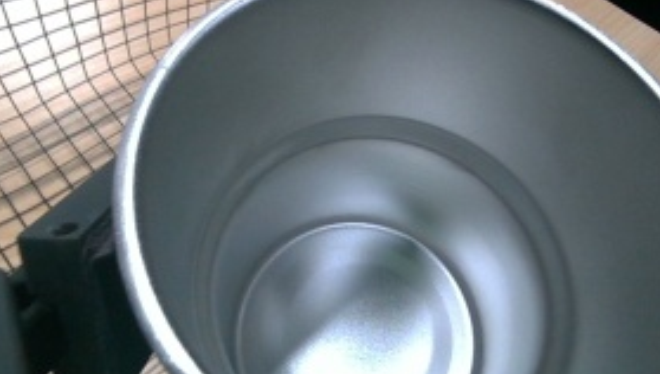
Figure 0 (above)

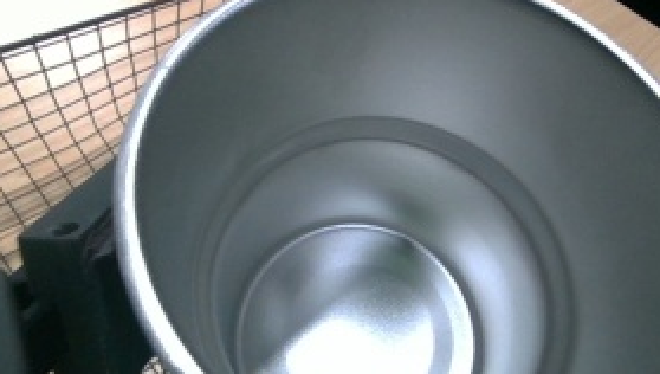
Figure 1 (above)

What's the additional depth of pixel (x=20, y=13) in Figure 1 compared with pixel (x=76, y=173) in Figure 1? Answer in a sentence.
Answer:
The front-to-back separation from pixel (x=76, y=173) in Figure 1 back to pixel (x=20, y=13) in Figure 1 is 6.7 cm.
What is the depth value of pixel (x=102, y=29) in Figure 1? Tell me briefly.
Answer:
Pixel (x=102, y=29) in Figure 1 is at a depth of 34.8 cm.
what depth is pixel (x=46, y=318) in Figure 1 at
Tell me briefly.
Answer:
The camera depth at pixel (x=46, y=318) in Figure 1 is 6.8 cm.
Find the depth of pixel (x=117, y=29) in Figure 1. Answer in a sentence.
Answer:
As far as I can tell, pixel (x=117, y=29) in Figure 1 is 35.0 cm from the camera.
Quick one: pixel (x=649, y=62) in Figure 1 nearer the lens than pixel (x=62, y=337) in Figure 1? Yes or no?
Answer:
No
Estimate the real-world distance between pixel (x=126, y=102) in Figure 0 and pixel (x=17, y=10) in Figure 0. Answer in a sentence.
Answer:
Measured in 3D, the distance from pixel (x=126, y=102) in Figure 0 to pixel (x=17, y=10) in Figure 0 is 11.4 cm.
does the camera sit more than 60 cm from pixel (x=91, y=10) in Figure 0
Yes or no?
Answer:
No
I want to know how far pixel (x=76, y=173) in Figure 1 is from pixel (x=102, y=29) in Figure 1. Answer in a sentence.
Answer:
Going straight from pixel (x=76, y=173) in Figure 1 to pixel (x=102, y=29) in Figure 1 covers 11.9 cm.
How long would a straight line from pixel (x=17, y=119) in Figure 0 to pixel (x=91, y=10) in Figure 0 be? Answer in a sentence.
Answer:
The distance of pixel (x=17, y=119) in Figure 0 from pixel (x=91, y=10) in Figure 0 is about 10.2 cm.
